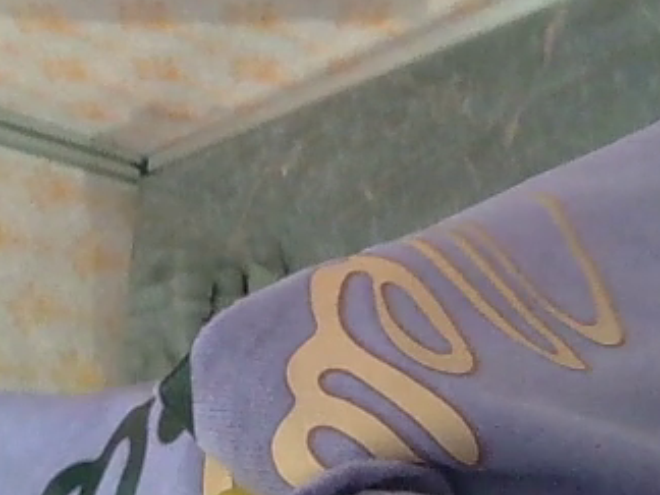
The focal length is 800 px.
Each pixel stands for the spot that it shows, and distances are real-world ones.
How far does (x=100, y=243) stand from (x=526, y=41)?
1.884ft

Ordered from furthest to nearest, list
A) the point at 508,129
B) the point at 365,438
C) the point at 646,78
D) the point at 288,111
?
the point at 288,111
the point at 508,129
the point at 646,78
the point at 365,438

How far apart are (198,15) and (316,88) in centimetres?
13.3

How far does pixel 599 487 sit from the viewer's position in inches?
3.48

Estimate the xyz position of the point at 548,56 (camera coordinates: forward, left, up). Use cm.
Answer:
(56.1, -15.4, 13.5)

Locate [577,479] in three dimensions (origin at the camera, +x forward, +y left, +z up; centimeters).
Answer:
(8.8, -2.7, -2.5)

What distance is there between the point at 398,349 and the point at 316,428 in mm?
14

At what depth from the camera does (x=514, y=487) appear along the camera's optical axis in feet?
0.28

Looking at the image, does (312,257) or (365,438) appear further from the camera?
(312,257)

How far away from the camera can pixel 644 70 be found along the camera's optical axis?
50.8 cm

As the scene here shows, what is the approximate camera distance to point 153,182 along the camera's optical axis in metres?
0.91

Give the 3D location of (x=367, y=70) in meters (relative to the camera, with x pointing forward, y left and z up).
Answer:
(0.697, -0.033, 0.155)

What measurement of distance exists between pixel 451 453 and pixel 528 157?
49.8 cm

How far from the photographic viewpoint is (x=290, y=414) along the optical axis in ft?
0.28

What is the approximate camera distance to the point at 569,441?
88mm

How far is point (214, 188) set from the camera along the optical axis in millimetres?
824

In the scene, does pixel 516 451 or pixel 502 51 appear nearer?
pixel 516 451

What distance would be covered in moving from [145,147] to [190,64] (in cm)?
22.4

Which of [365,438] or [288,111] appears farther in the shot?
[288,111]

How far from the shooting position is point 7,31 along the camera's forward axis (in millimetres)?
698

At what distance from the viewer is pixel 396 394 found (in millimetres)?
86

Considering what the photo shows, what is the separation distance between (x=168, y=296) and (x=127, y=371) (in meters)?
0.11

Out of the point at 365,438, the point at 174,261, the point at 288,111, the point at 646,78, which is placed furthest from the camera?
the point at 174,261
